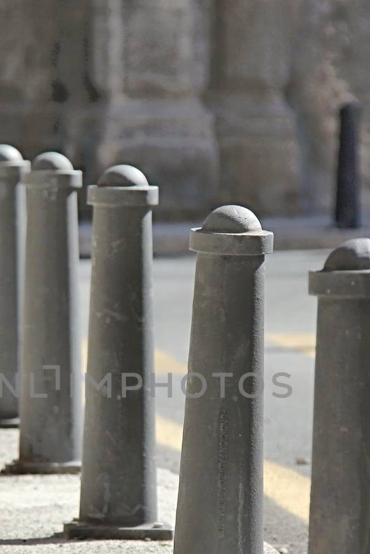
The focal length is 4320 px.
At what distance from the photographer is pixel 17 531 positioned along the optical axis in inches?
444

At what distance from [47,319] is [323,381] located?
6089 mm

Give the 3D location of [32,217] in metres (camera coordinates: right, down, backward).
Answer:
(-0.44, -0.17, -12.64)

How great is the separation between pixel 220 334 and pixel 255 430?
0.22 metres

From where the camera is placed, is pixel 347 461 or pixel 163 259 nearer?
pixel 347 461

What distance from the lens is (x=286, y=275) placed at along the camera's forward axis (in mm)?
27660

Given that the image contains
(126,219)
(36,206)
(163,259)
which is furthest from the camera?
(163,259)

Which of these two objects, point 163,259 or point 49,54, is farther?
point 49,54

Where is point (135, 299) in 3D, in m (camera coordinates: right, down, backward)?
(-0.12, 0.06, -10.71)

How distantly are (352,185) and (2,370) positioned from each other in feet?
62.9

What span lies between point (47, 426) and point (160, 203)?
878 inches

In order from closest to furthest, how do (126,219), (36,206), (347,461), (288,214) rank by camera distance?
(347,461) → (126,219) → (36,206) → (288,214)

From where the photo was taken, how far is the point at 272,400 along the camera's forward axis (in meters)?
17.1

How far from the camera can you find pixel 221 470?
853 centimetres

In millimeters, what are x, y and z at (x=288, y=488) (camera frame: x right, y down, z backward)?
(314, 643, -13111)

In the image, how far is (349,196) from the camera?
112 ft

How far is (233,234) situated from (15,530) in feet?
10.2

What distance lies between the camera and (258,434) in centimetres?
858

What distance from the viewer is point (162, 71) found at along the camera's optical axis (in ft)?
118

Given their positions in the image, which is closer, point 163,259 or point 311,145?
point 163,259

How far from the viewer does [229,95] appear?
3693cm

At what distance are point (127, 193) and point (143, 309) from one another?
31 cm

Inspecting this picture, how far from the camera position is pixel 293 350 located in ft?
66.7
